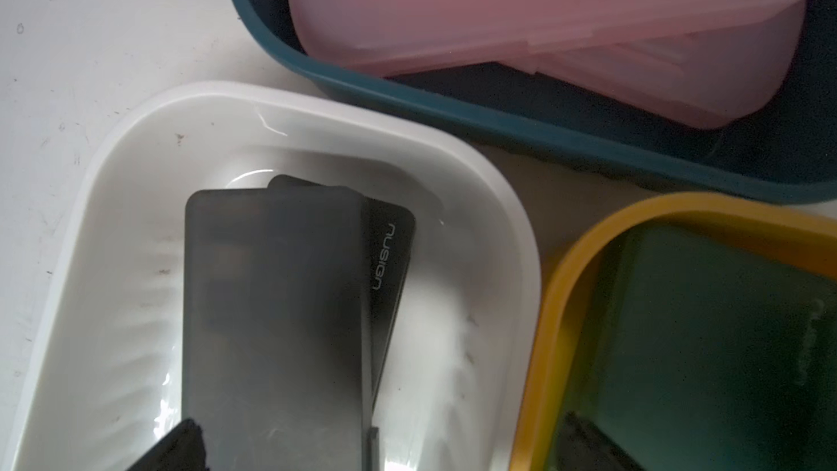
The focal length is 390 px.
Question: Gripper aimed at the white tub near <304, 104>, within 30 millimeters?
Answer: no

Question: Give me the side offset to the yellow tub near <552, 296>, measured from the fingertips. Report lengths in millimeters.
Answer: Something like 54 millimeters right.

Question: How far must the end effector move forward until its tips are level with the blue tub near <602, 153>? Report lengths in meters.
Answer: About 0.06 meters.

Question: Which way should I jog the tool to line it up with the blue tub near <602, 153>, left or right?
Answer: Right, no doubt.

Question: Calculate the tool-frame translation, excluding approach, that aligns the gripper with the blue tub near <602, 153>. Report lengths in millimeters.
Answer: You'd move 72 millimeters right and 50 millimeters up.

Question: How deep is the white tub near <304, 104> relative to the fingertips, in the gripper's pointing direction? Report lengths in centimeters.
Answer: Approx. 7 centimeters.

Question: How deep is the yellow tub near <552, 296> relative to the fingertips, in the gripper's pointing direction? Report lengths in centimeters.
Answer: It's 4 centimeters.

